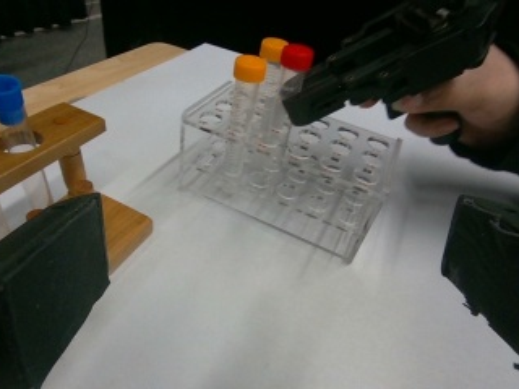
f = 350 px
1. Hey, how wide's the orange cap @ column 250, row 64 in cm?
Around 2.0 cm
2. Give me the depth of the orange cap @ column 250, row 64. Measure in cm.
Around 22.3 cm
